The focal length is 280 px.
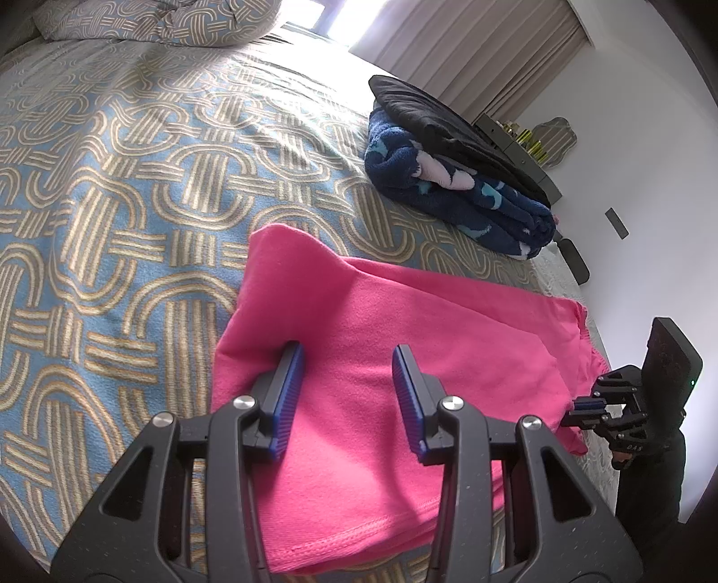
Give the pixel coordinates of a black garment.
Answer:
(448,125)

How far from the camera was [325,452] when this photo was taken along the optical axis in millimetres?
96

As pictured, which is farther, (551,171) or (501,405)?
(551,171)

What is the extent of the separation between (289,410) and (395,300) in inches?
3.19

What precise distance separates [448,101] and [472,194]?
2119 millimetres

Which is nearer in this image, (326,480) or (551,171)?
(326,480)

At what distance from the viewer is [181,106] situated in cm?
17.1

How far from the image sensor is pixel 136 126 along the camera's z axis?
134 millimetres

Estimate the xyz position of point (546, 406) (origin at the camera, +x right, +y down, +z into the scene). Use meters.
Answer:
(0.157, 0.096, 0.160)

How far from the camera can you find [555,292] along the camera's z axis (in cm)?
38.8

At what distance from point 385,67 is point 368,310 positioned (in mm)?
2011

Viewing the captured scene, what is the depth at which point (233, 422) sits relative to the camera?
6.7 centimetres

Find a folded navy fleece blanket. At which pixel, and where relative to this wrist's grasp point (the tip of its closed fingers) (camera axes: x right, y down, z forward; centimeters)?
[457, 192], offset (10.4, -12.1, 10.3)

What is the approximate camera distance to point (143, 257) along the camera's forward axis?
0.336 feet

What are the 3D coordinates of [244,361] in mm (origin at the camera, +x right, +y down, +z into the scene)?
(-40, 30, 102)

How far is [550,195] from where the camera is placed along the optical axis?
157.4 cm

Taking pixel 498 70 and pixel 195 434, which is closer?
pixel 195 434

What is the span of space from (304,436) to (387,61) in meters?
2.07

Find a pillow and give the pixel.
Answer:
(157, 22)

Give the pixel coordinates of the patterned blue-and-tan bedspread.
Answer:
[112, 202]

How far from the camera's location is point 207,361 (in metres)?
0.10
